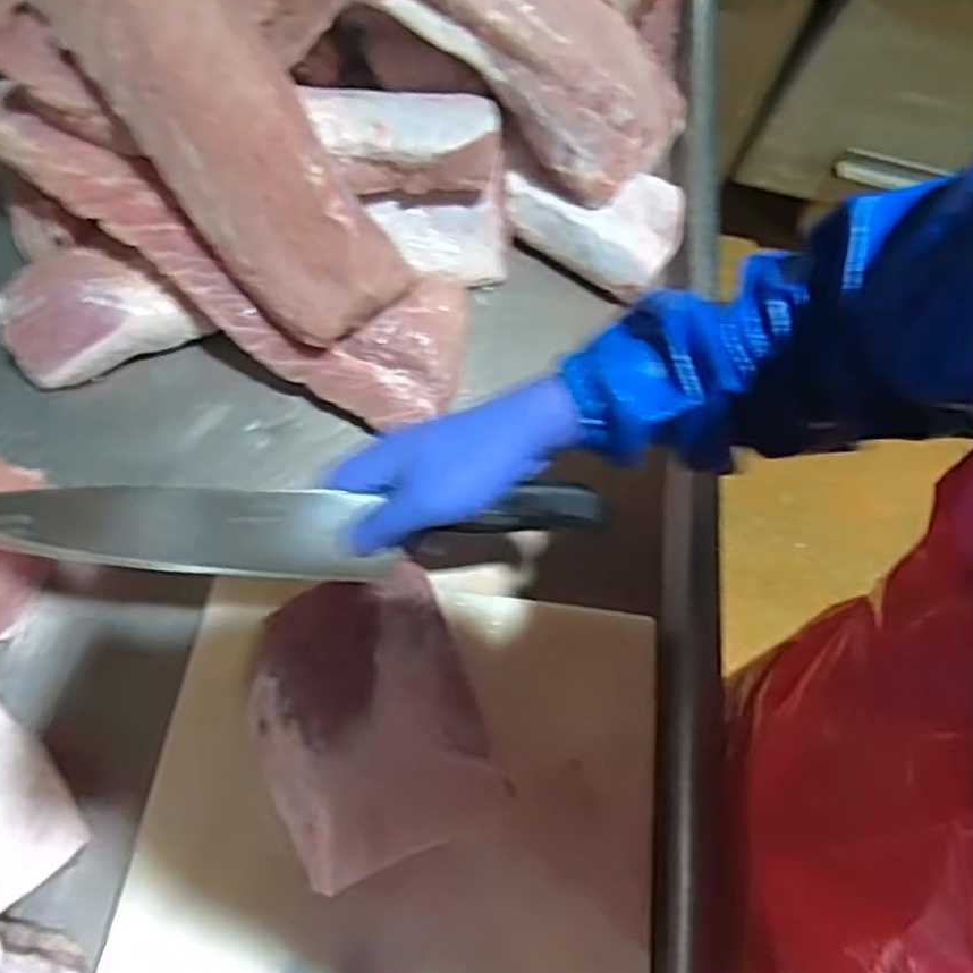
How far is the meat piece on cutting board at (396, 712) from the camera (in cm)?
48.3
